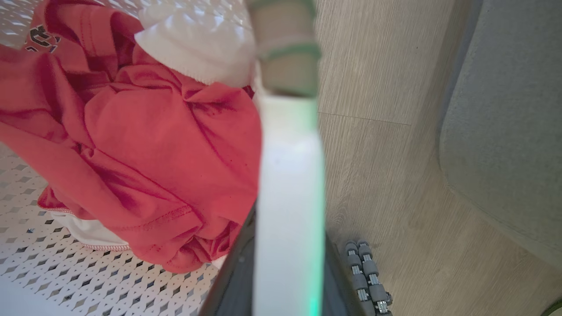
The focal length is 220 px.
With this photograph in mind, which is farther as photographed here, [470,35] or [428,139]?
[428,139]

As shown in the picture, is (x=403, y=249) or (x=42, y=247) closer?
(x=403, y=249)

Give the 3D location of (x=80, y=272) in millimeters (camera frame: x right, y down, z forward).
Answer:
(-563, 326, 586)

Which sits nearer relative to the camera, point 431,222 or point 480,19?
point 480,19

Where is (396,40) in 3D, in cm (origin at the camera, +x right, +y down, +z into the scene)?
(19.2, -19.4, 35.3)

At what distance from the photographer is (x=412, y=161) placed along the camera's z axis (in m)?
0.40

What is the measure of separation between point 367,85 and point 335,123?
0.273 ft

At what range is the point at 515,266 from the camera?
1.463 feet

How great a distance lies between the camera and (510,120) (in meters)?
0.17

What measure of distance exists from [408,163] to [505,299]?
0.43m

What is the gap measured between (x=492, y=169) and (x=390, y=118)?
0.22 m

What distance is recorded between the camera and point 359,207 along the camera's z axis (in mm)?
428

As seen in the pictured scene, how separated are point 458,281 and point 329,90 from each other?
19.87 inches

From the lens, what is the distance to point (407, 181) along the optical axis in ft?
1.33

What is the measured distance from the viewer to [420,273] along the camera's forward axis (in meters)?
0.46

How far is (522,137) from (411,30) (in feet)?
0.89

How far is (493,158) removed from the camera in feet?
0.59

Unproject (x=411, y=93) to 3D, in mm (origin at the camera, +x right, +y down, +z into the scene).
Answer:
(225, -110, 368)

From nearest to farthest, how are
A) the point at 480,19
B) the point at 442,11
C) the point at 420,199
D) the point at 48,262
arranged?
1. the point at 480,19
2. the point at 442,11
3. the point at 420,199
4. the point at 48,262

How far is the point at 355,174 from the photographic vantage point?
412mm

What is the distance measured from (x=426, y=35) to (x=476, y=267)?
19.09 inches

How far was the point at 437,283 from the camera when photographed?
1.526 ft

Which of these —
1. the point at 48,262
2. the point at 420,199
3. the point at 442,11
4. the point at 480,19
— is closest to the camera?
the point at 480,19
